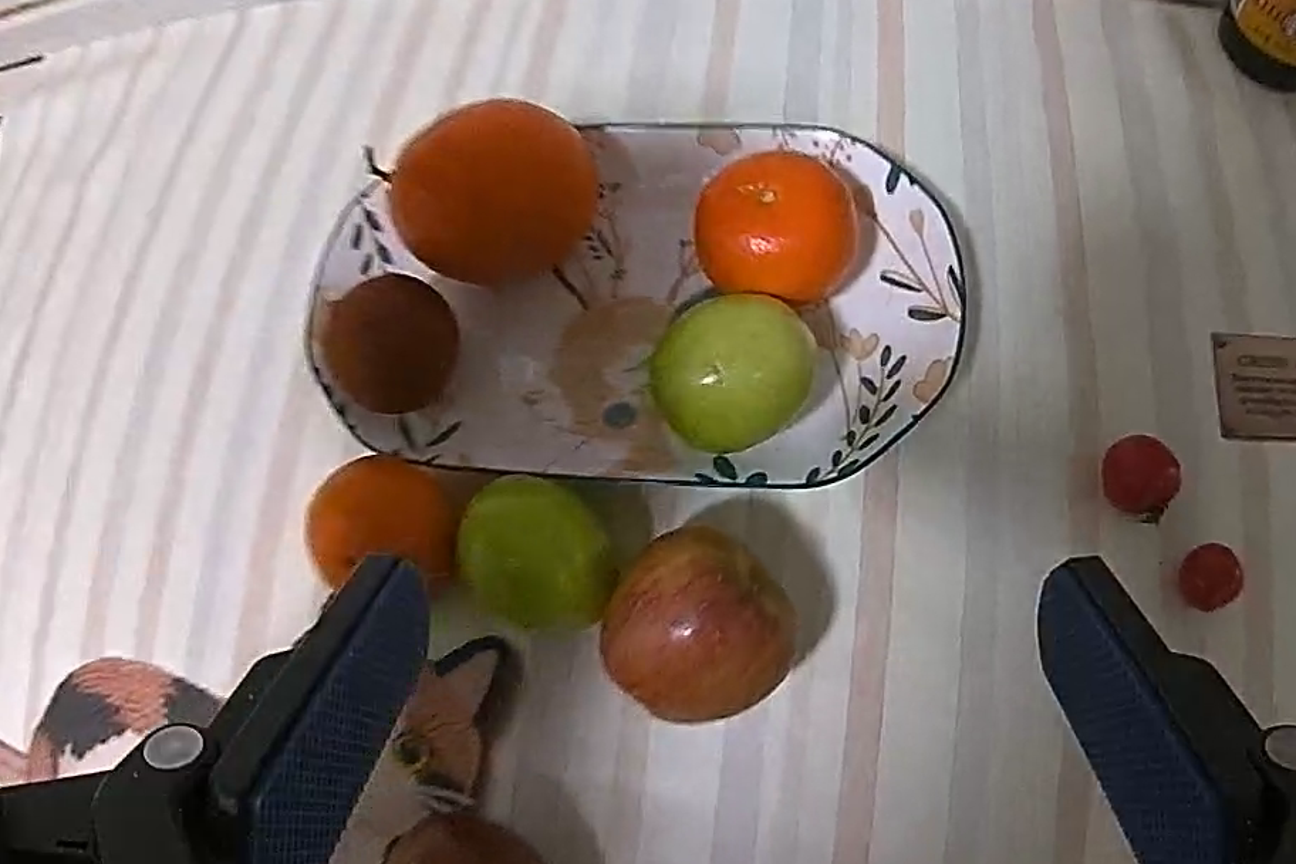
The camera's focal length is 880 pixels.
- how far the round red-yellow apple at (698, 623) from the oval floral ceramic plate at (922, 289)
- 159 mm
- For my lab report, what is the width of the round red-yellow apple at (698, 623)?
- 62 mm
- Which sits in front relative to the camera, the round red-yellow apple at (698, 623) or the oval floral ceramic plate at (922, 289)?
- the round red-yellow apple
